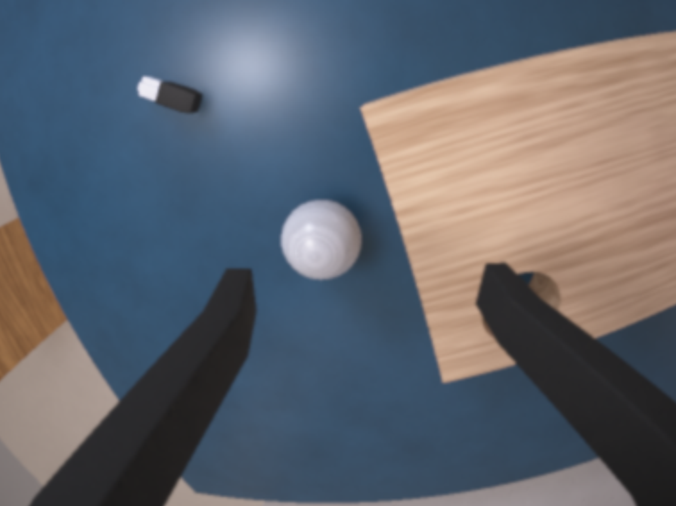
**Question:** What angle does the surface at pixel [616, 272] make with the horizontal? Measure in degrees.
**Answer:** 0°

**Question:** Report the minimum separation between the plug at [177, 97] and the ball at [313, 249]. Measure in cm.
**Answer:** 8.2 cm

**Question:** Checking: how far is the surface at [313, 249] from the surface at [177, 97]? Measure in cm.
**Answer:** 11.6 cm

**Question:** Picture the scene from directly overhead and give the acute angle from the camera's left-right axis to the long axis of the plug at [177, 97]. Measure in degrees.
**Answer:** 21°

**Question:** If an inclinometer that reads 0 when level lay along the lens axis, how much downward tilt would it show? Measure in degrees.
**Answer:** 64°

